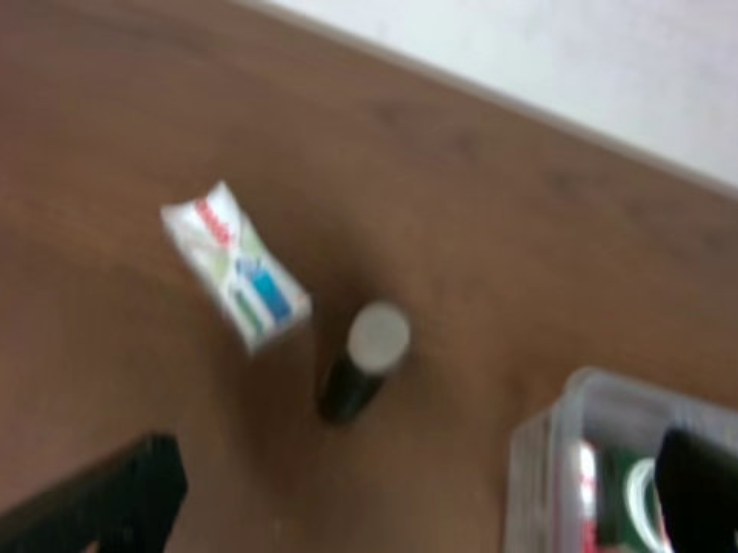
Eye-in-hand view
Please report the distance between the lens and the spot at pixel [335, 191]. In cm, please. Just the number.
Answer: 44
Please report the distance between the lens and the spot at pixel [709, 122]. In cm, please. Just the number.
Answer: 52
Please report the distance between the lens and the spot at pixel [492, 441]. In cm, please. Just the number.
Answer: 36
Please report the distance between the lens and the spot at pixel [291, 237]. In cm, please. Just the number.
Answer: 41
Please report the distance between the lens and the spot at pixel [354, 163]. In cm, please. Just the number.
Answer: 46
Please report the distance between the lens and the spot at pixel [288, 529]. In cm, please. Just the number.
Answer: 31
